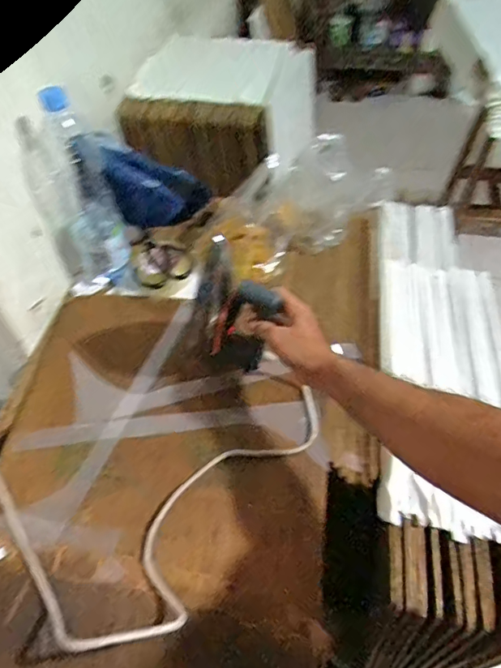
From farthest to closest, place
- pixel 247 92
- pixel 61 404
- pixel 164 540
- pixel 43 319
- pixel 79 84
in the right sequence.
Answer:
pixel 247 92 → pixel 79 84 → pixel 43 319 → pixel 61 404 → pixel 164 540

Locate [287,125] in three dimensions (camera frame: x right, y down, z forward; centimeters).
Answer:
(13.3, -75.2, 172.6)

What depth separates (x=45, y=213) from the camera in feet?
2.548

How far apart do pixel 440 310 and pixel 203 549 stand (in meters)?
0.546

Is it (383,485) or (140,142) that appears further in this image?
(140,142)

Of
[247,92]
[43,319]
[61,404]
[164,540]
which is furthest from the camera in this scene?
[247,92]

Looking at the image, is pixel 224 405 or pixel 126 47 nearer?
pixel 224 405

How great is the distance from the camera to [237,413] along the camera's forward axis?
0.711 meters

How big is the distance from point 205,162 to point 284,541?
3.670ft

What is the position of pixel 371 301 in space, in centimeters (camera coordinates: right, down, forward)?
(20.9, -5.7, 82.6)

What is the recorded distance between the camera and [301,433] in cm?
68.2

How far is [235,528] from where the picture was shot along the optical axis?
609mm

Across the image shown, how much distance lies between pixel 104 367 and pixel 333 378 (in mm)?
401

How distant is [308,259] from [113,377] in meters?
0.445

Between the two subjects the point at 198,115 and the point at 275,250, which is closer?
the point at 275,250

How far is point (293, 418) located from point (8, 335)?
1.497 ft

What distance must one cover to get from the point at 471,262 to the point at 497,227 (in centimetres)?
36.3

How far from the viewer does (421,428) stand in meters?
0.432

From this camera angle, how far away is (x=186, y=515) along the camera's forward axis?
0.613 meters

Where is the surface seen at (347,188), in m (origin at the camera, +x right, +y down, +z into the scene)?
(0.193, -0.290, 0.954)

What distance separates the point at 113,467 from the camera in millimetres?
648

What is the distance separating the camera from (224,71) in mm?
1758

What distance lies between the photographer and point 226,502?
62.6cm
